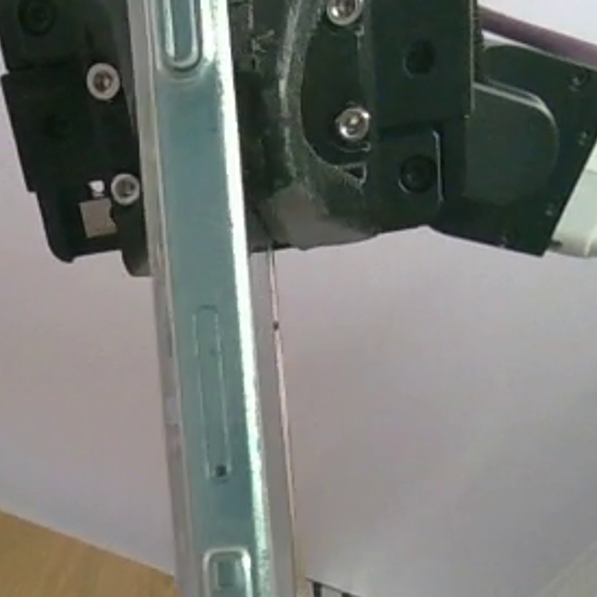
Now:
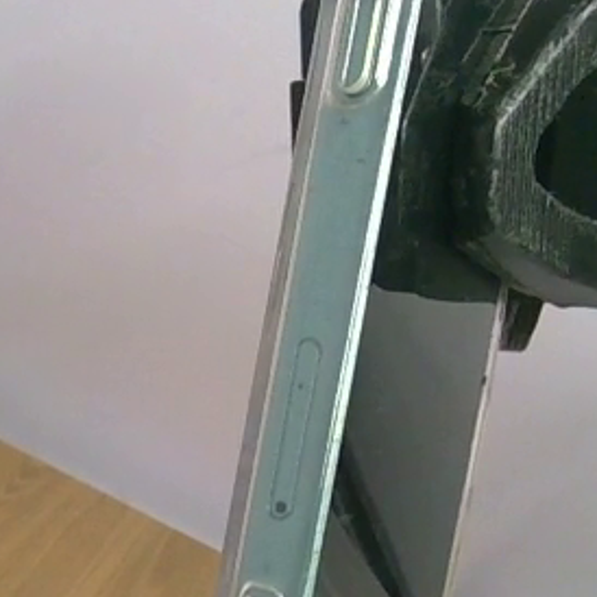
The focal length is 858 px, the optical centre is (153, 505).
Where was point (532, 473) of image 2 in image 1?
[334, 422]
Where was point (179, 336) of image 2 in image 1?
out of view
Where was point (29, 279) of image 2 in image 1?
out of view
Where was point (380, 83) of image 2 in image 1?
moved
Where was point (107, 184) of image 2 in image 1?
out of view
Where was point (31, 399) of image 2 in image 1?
out of view
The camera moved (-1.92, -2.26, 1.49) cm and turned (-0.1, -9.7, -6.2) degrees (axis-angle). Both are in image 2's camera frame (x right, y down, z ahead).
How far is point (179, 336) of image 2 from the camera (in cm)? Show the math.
In image 1: out of view, so can't triangulate
Depth by eye ≈ 70.8 cm
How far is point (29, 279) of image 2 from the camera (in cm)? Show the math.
In image 1: out of view, so can't triangulate
Depth by eye ≈ 72.6 cm
